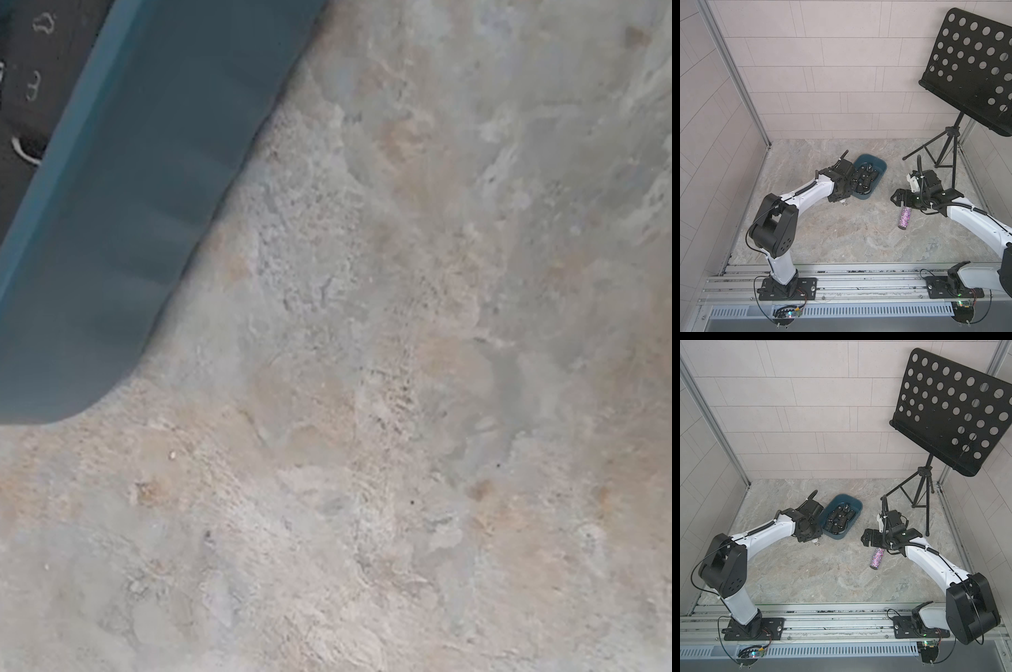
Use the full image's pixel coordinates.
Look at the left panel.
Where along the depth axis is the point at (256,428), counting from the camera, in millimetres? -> That's 234 mm.
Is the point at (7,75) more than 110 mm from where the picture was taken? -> Yep.
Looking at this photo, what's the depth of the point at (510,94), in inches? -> Its depth is about 8.4 in.
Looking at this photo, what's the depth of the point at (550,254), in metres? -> The camera is 0.203 m from the point at (550,254).
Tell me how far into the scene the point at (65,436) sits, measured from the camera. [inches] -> I'd say 10.4 in.
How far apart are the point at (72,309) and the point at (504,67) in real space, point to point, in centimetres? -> Straight line: 10.9 cm.
